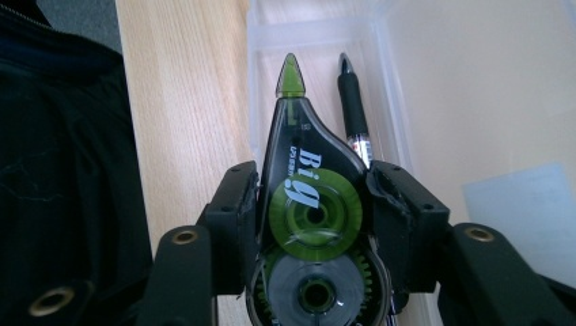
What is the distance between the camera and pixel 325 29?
18.9 centimetres

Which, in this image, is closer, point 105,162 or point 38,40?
point 105,162

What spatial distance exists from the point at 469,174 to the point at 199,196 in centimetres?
14.5

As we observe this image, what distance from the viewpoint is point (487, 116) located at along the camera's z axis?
16.5cm

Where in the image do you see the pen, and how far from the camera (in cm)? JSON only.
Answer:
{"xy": [353, 113], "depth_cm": 16.1}

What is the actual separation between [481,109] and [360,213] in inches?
4.99

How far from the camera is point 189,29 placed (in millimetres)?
196

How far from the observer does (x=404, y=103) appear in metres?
0.17

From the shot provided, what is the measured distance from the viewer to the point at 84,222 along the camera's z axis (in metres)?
0.18

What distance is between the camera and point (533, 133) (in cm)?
16.0

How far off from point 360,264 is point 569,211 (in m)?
0.13

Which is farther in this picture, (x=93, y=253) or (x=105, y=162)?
(x=105, y=162)

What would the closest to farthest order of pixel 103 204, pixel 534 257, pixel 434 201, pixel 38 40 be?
1. pixel 434 201
2. pixel 534 257
3. pixel 103 204
4. pixel 38 40

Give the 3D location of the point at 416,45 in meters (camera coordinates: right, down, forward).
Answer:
(0.080, -0.073, 0.182)

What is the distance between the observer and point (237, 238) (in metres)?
0.07

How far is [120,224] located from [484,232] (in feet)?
0.66

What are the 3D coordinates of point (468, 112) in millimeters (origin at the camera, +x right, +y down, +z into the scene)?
(102, -29, 166)

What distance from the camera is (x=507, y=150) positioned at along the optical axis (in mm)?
158

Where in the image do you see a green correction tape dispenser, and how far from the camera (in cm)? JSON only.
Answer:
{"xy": [309, 204], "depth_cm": 8.9}

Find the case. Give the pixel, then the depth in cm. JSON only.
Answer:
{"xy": [394, 136], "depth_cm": 16.5}
